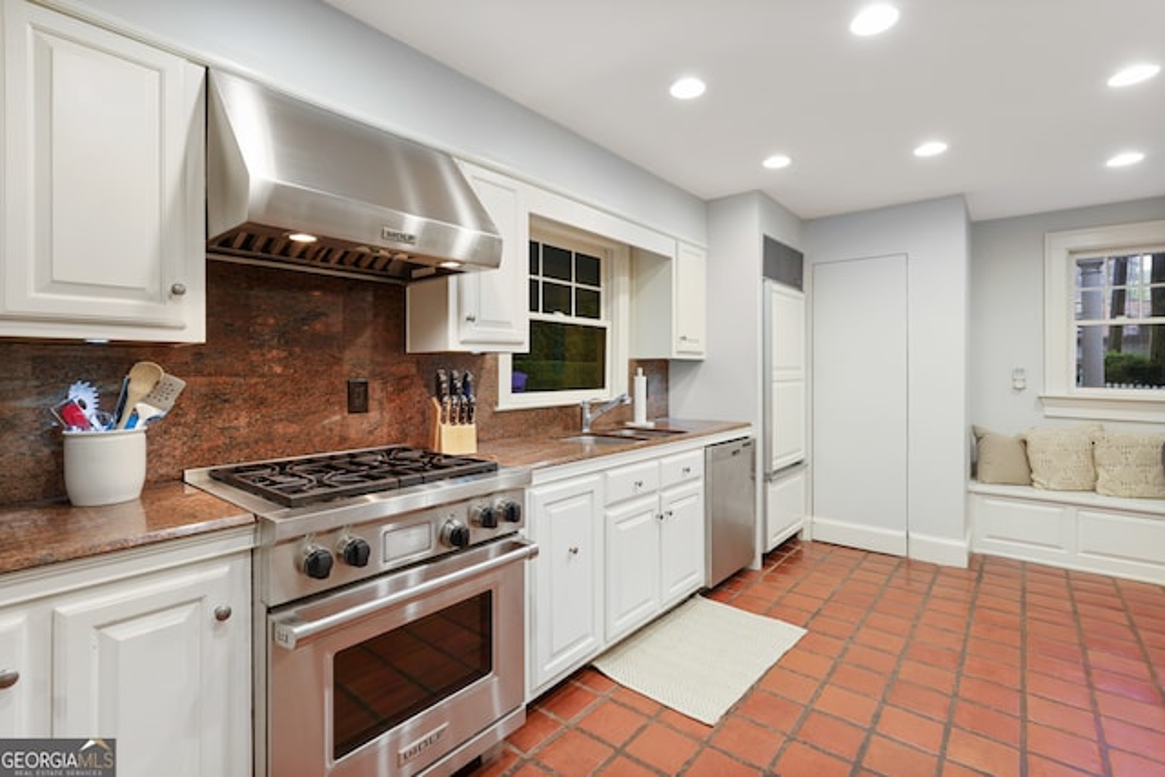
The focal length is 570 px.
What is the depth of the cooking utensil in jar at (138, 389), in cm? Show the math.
Edge pixels: (160, 365), (114, 426)
Physical size ≈ 21.0 cm
Apparent size = √((160 − 114)² + (426 − 365)²) = 76 px
Distance = focal length × physical size ÷ apparent size = 570 × 21.0 ÷ 76 = 157.5 cm
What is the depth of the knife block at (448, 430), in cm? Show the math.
Edge pixels: (458, 395), (458, 455)
Physical size ≈ 24.2 cm
Apparent size = 455 − 395 = 60 px
Distance = focal length × physical size ÷ apparent size = 570 × 24.2 ÷ 60 = 229.9 cm
